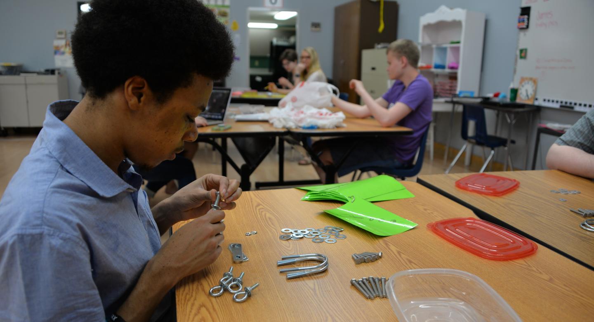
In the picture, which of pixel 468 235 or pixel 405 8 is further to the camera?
pixel 405 8

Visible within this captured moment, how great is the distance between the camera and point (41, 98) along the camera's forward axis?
21.6 ft

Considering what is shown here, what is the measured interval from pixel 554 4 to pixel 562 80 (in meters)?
0.74

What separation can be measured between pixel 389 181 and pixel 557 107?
342cm

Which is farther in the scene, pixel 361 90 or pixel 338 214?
pixel 361 90

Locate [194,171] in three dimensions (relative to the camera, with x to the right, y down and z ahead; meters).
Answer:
(-0.72, 0.08, 2.91)

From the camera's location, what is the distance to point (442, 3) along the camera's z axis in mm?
5711

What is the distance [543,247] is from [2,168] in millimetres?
5163

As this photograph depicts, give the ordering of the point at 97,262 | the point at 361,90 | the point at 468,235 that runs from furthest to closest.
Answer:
the point at 361,90 → the point at 468,235 → the point at 97,262

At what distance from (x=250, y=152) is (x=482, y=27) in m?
3.33

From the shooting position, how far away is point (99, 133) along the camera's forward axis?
759mm

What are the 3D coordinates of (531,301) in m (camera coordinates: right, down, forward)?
(0.45, 0.27, 0.80)

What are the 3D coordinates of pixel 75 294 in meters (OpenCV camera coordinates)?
(-0.34, 0.20, 0.63)

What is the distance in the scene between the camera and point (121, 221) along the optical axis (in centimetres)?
77

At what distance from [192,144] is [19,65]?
5.03 metres

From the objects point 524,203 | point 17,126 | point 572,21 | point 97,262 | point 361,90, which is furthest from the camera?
point 17,126

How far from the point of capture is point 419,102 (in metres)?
2.87

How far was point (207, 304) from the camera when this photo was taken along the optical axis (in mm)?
782

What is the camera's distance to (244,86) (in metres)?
7.86

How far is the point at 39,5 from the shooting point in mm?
7004

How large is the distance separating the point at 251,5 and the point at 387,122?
18.2ft

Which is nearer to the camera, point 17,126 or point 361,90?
point 361,90

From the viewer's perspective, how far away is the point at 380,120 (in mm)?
2900
